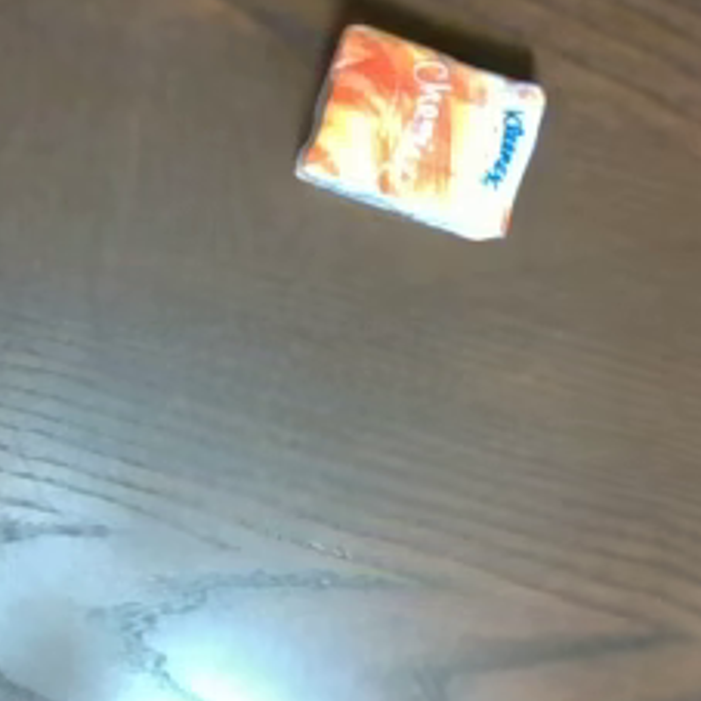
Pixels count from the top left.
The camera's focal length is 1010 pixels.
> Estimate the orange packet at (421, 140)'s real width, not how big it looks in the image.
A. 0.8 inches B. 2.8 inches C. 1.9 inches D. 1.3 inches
B
